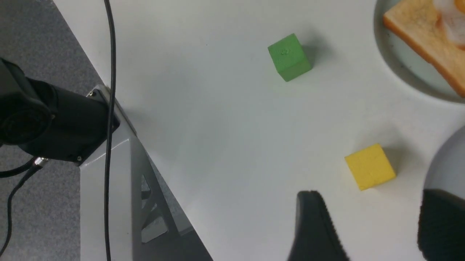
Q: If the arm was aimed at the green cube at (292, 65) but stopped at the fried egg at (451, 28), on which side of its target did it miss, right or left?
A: Right.
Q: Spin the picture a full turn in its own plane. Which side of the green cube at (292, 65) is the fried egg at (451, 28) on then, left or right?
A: Right.
